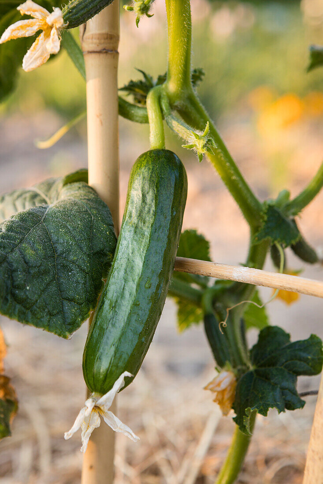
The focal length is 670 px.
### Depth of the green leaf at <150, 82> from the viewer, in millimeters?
Looks like 402 mm.

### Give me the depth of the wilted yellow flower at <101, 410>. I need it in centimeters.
Approximately 32.0 cm.

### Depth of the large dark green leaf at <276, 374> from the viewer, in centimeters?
Its depth is about 39.7 cm.

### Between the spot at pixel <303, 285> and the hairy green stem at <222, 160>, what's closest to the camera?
The nearer one is the spot at pixel <303, 285>.

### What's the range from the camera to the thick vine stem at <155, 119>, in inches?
Approximately 14.2 in.

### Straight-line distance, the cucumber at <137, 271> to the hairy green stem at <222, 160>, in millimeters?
It's about 99 mm.

